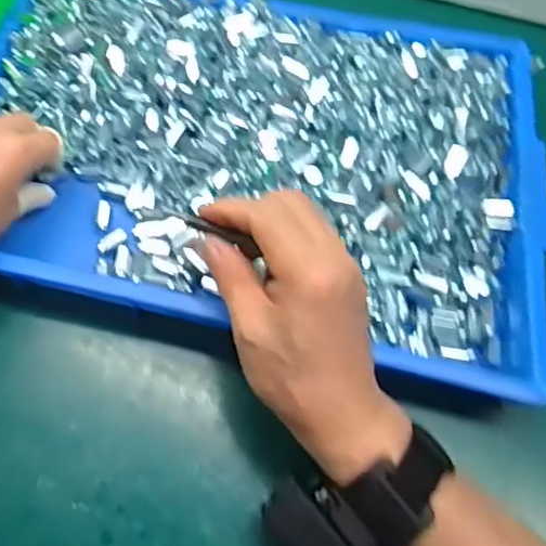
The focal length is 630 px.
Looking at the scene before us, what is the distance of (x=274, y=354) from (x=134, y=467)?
12.7 centimetres

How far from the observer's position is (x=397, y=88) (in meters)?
0.484

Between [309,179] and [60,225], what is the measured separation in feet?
0.607

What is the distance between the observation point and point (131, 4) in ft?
1.570

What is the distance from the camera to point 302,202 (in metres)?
0.364

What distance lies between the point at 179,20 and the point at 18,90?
0.144m

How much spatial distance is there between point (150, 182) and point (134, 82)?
3.27 inches

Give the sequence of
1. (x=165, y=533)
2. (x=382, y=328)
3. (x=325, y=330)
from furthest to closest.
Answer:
(x=382, y=328) > (x=165, y=533) > (x=325, y=330)

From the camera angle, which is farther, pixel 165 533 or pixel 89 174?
pixel 89 174

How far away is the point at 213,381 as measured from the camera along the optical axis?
16.94 inches

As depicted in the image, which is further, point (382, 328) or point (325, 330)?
point (382, 328)

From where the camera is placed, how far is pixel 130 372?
422mm

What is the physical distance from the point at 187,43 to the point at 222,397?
0.268 metres

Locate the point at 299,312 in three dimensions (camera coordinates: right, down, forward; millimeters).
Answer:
(12, 18, 336)

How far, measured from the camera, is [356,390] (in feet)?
1.151

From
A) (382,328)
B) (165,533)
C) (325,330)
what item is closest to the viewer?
(325,330)

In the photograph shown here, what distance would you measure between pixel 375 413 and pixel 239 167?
0.204 m

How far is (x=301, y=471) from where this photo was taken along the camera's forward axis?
1.301ft

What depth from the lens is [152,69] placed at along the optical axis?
1.551 feet

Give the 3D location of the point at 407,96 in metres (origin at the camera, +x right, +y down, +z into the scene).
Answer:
(0.101, -0.134, 0.481)

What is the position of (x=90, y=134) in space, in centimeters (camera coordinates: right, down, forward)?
(-14.1, -10.6, 46.7)

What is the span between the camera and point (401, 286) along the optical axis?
1.483ft
